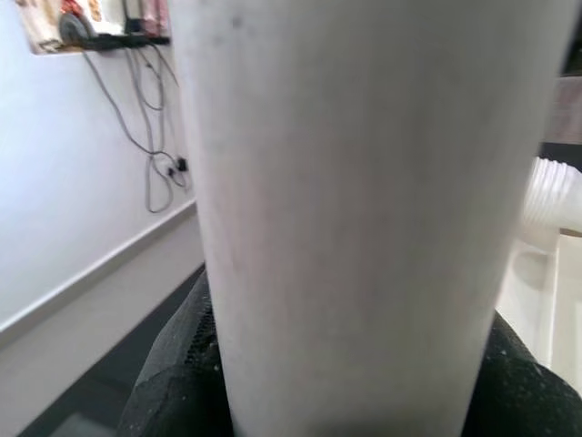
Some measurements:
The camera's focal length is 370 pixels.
Question: By how much does the camera's distance to the point at column 517, row 259 exceed its distance to the leg seen at column 363, row 208?
Answer: 20.2 centimeters

Question: Please verify whether the lens is less than 3 centimeters from the point at column 473, row 101. (Y/N)
Answer: N

Question: Camera-to-point at column 306, row 116 range?
Answer: 4.3 centimeters

Question: What's the additional depth of the point at column 18, row 319 compared with the point at column 240, row 182?
Answer: 103.0 centimeters

